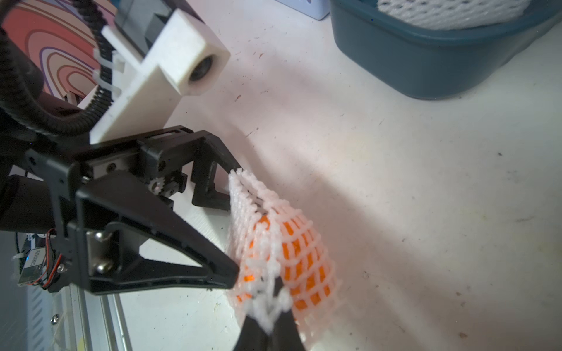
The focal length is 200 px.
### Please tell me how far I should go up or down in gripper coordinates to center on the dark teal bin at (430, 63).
Up by 9.1cm

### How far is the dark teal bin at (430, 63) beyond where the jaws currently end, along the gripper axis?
8.4cm

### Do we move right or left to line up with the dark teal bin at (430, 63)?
Right

